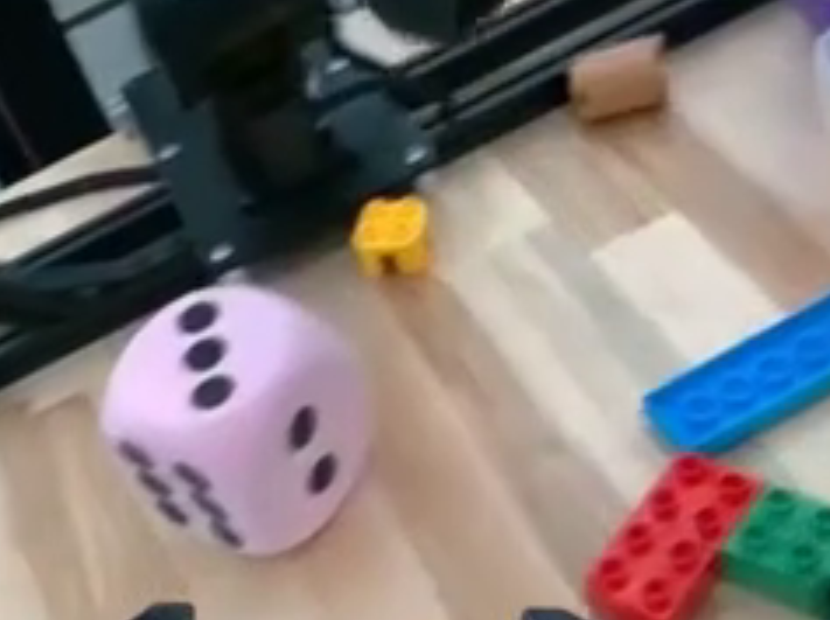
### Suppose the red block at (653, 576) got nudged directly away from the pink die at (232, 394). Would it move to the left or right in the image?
right

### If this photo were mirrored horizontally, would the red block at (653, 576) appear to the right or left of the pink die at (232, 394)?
left

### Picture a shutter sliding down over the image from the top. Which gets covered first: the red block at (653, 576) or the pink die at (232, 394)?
the pink die

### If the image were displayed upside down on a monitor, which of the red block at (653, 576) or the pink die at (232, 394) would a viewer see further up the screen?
the red block

